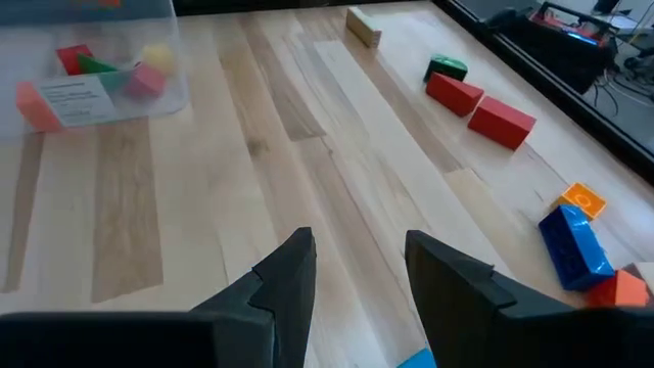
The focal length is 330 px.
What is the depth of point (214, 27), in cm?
47.7
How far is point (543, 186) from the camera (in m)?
0.34
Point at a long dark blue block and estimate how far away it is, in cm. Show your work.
Location: (582, 265)
Edge pixels: (553, 211), (592, 286)
Size in pixels = sqrt((592 - 553)^2 + (286 - 211)^2) = 85 px
Physical size ≈ 6.6 cm
Distance = focal length * physical size / size in pixels = 330 * 6.6 / 85 = 25.6 cm
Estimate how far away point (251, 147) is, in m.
0.33
